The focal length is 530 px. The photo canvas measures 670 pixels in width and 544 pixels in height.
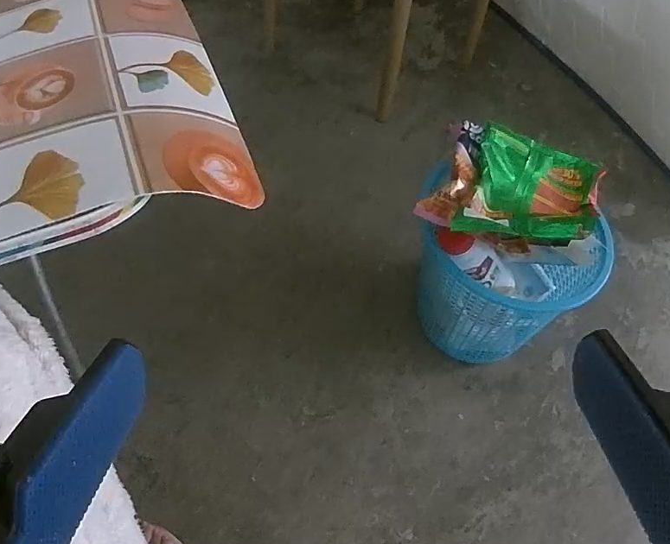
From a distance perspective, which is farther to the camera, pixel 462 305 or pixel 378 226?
pixel 378 226

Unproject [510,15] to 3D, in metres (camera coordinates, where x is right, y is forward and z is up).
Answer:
(0.517, 1.369, 0.741)

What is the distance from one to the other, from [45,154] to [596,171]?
59.7 cm

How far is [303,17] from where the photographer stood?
127.5 centimetres

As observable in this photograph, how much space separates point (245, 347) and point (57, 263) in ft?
1.120

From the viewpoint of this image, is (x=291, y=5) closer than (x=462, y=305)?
No

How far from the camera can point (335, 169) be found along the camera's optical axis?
0.950m

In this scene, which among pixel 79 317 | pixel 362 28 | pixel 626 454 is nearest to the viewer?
pixel 626 454

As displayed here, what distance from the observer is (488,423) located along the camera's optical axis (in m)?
0.688

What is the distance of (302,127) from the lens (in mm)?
1008

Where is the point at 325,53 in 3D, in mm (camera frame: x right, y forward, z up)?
(-25, 1174, 509)

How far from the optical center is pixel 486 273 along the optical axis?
22.48 inches

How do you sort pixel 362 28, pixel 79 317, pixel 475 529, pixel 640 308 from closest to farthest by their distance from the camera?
pixel 475 529, pixel 79 317, pixel 640 308, pixel 362 28

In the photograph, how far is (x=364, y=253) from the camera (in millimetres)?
845

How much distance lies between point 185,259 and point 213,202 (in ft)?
0.405

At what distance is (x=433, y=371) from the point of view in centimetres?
73.2

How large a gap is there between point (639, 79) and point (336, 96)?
712 mm

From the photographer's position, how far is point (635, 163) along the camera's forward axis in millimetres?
1047

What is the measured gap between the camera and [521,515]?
611mm

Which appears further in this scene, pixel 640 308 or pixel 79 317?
pixel 640 308

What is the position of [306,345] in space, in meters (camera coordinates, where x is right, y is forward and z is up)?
(-0.040, 0.742, -0.104)

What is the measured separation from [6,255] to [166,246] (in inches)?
24.19

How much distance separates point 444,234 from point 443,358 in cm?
24.0
